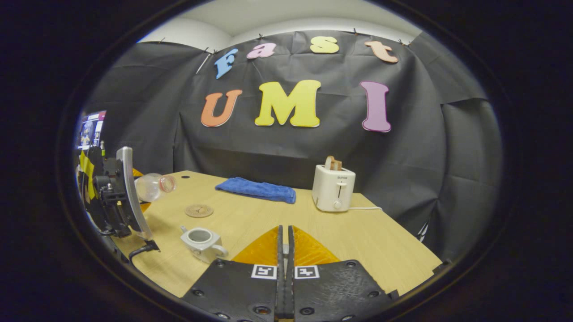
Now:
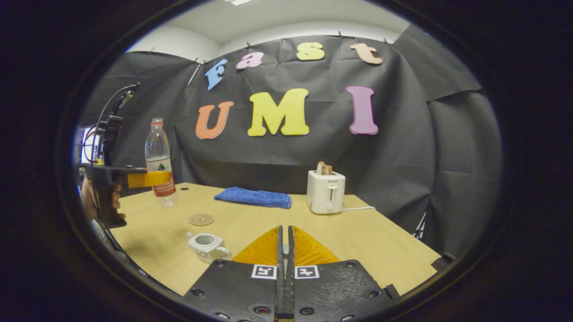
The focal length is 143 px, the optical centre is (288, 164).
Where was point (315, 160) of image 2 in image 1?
[324, 154]
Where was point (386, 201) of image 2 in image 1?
[393, 202]
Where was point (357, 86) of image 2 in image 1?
[372, 82]
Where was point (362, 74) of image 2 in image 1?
[377, 71]
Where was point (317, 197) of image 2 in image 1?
[324, 193]
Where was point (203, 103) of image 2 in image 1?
[211, 90]
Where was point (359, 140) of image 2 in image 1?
[371, 137]
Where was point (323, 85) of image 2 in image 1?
[336, 78]
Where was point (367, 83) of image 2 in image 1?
[382, 80]
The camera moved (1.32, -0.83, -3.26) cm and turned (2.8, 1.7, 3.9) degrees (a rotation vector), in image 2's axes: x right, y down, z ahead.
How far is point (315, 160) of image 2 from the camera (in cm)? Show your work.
Same point in image 1: (324, 154)
Lens distortion: small
With the camera's turn undone = (324, 154) rotated by (-2.8, -1.7, -3.9) degrees = (319, 159)
Disparity in x = 319 − 315 = 4 px, too small to triangulate
Depth ≈ 71.4 cm
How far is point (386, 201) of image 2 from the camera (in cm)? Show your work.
Same point in image 1: (393, 202)
Lens distortion: too large to triangulate
Depth ≈ 61.0 cm
